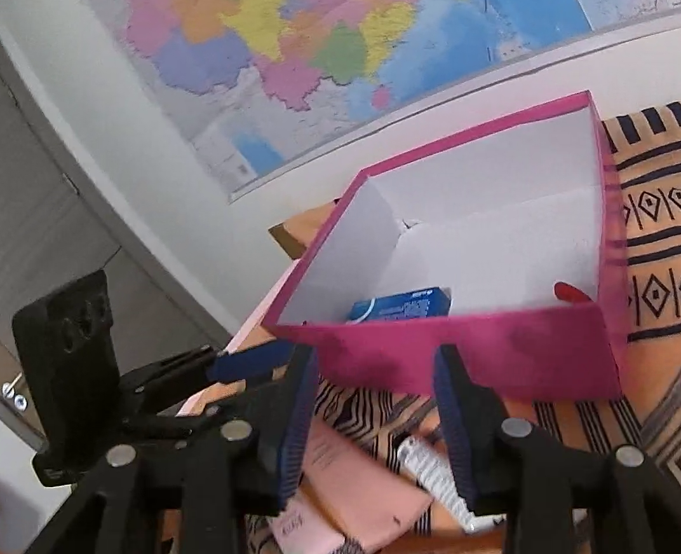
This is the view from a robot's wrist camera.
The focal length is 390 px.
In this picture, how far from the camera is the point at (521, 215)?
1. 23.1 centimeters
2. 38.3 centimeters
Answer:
2. 38.3 centimeters
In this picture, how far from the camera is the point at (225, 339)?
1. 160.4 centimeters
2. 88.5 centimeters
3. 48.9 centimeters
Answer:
1. 160.4 centimeters
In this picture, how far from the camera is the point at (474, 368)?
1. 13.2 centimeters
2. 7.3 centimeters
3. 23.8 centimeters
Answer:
3. 23.8 centimeters
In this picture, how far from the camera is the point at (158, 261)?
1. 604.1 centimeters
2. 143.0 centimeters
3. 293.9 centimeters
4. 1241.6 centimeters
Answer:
2. 143.0 centimeters
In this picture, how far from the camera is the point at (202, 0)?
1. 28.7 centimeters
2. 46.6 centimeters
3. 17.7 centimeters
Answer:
2. 46.6 centimeters
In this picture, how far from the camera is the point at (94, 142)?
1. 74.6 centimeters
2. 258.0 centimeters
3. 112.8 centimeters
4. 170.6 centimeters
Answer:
3. 112.8 centimeters
